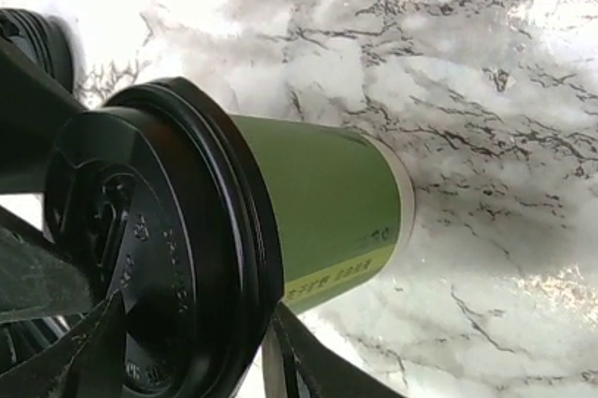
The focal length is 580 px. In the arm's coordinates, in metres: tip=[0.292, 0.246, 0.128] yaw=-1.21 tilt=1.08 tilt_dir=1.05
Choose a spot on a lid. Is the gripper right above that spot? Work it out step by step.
Lid: at (162, 269)
Where the gripper would land: (193, 311)
Offset right in the picture ≈ 0.008 m, ignoring height (the point only appears left of the landing spot because of the viewpoint)
Offset up in the picture ≈ 0.014 m
Picture right, in the arm's axes = (cos(yaw), sin(yaw)) = (cos(-1.21), sin(-1.21)) = (0.353, -0.936)
Picture up, in the arm's axes = (-sin(yaw), cos(yaw)) = (0.936, 0.353)
Move = offset right * picture right + offset up * picture up = 0.008 * (0.353, -0.936) + 0.014 * (0.936, 0.353) = (0.016, -0.003) m
Target = tip + move = (0.292, 0.246) + (0.016, -0.003) = (0.308, 0.243) m
Distance to move = sqrt(0.016^2 + (-0.003)^2) = 0.016 m
Lined up (within 0.02 m)? 0.016 < 0.02, so yes
